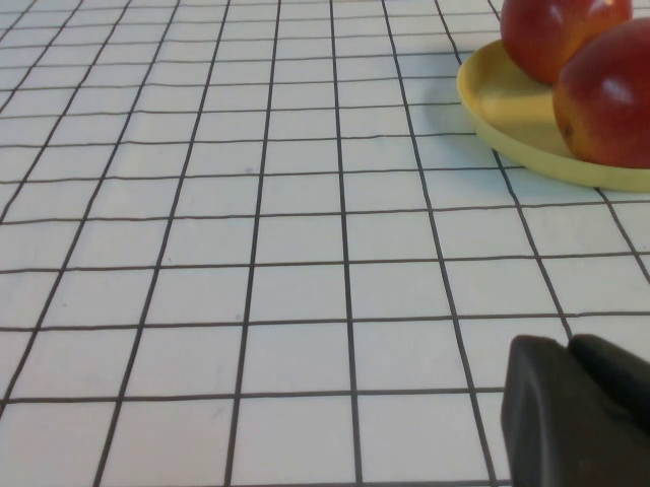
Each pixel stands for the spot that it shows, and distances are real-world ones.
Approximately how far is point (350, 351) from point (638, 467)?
20.2 centimetres

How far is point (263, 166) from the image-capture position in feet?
1.276

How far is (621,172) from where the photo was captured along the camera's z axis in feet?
1.087

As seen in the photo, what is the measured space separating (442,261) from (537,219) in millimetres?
63

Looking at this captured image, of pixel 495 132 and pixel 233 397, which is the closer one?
pixel 233 397

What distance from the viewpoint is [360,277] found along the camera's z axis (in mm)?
309

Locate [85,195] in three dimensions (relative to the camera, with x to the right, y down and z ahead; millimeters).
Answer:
(-143, -34, 376)

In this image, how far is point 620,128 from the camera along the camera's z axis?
321 mm

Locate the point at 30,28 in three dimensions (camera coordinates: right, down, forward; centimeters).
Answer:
(-27.5, -21.2, 58.6)

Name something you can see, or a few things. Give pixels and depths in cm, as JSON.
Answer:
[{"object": "yellow plate", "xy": [518, 118], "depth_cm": 41.2}]

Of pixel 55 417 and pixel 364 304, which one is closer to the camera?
pixel 55 417

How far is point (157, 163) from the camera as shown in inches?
15.67

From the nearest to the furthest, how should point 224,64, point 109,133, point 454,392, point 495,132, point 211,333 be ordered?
point 454,392 → point 211,333 → point 495,132 → point 109,133 → point 224,64

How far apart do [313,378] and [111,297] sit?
0.115 metres

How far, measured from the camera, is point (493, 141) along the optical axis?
1.236 feet

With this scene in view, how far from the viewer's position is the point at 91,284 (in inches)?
12.44

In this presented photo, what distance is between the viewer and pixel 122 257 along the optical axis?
331 millimetres

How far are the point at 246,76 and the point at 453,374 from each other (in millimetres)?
315
